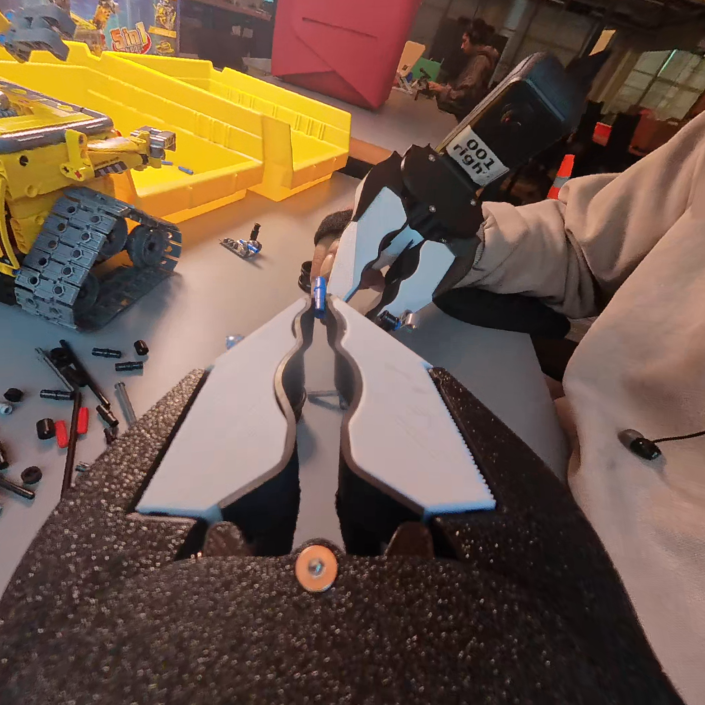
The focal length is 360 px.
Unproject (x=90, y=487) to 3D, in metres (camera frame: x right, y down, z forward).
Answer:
(-0.048, 0.025, 0.064)

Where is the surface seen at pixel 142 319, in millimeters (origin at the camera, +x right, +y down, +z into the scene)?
(-160, -25, 262)

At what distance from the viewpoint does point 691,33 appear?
4709mm

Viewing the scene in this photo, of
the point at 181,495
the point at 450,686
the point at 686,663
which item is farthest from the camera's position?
the point at 686,663

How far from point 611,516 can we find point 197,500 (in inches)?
10.10

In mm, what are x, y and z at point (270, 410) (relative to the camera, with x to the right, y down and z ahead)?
(-19, 13, 83)

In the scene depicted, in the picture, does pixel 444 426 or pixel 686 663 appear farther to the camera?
pixel 686 663

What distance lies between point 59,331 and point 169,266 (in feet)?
0.35

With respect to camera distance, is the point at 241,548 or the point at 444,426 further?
the point at 444,426

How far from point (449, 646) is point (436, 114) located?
4.942 feet

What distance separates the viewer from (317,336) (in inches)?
12.18

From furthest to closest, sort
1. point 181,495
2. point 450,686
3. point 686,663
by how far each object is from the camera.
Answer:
point 686,663, point 181,495, point 450,686

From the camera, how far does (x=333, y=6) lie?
0.81 m

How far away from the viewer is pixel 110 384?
21.6 cm

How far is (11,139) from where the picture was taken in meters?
0.17

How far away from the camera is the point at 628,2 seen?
4.61 metres

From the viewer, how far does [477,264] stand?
0.39 meters

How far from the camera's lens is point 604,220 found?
0.38 metres

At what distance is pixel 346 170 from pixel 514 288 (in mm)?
425

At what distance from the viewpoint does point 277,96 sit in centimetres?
59.2

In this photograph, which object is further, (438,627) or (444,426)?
(444,426)

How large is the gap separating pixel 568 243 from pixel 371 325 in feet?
1.29

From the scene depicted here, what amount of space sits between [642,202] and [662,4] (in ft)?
22.53
